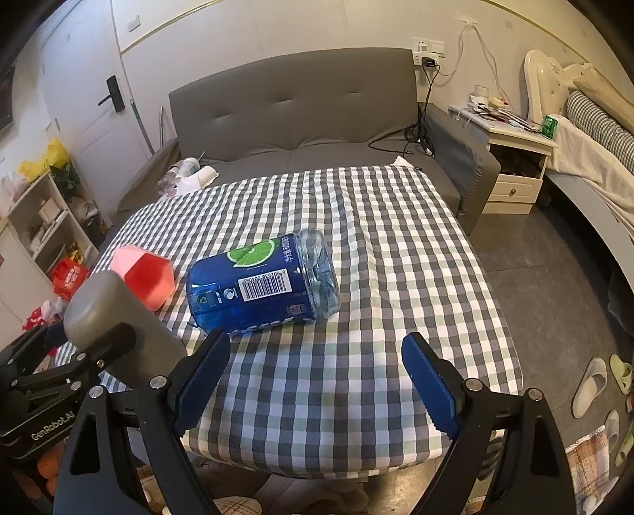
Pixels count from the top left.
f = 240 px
required jaw opening for the blue labelled bottle at (x=282, y=279): 60 millimeters
measured distance the blue labelled bottle at (x=282, y=279) to the nightstand at (x=514, y=181): 1240 millimeters
further back: the blue labelled bottle at (x=282, y=279) or the nightstand at (x=514, y=181): the nightstand
